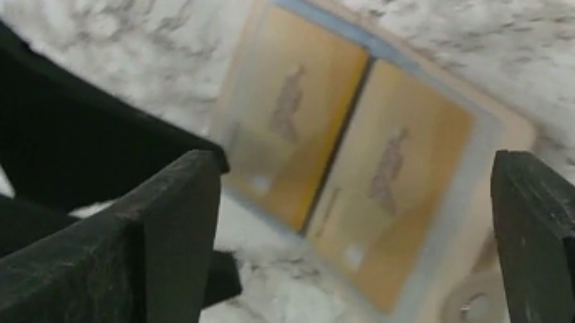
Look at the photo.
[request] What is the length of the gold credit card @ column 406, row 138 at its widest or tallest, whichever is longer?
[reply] 83 millimetres
